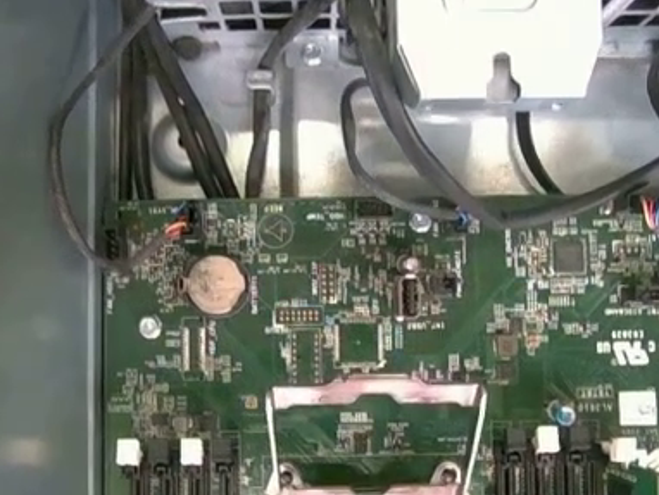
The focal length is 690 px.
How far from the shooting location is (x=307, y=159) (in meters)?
0.256

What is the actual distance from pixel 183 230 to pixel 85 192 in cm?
3.7

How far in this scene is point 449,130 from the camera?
0.846 ft

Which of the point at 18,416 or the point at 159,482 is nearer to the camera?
the point at 18,416

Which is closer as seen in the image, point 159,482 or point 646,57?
point 159,482

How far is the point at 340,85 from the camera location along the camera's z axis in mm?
258

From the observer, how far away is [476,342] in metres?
0.237

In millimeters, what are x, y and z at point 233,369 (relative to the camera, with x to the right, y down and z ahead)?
(-33, 42, 235)

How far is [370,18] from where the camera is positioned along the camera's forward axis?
0.176 m

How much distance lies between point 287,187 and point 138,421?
0.325 ft

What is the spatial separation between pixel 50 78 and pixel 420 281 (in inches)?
5.26

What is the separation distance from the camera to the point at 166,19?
240 millimetres

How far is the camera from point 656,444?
234mm

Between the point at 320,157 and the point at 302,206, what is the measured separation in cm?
2.5

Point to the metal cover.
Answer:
(373, 394)

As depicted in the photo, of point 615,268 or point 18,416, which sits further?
point 615,268

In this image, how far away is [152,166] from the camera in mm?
257

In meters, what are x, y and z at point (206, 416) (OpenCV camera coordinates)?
(-0.042, 0.058, 0.233)
